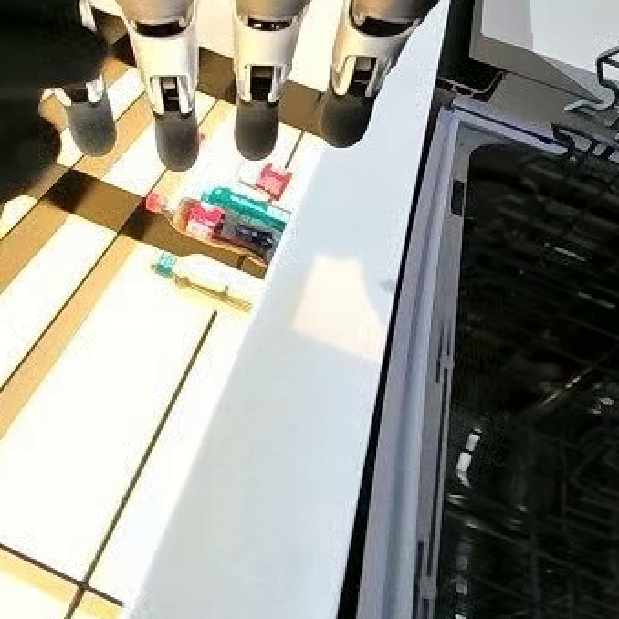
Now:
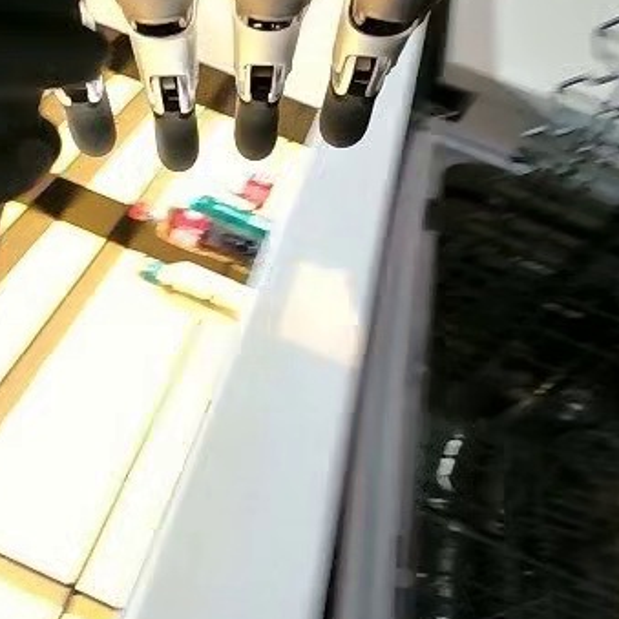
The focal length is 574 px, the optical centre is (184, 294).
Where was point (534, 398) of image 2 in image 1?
[563, 392]
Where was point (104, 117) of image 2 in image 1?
on the gripper
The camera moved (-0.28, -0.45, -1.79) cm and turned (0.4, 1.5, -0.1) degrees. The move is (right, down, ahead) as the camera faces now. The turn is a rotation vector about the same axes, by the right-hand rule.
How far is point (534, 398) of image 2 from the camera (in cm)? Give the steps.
Match in image 1: (563, 392)
Lens distortion: small
With the camera's turn undone = (563, 392) rotated by (-0.4, -1.5, 0.1) degrees = (542, 395)
Disparity in x = 542 - 534 = 8 px, too small to triangulate
Estimated depth ≈ 49.0 cm
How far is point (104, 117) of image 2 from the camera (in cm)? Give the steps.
Match in image 1: it moves with the camera, so can't triangulate
Estimated depth ≈ 15.4 cm
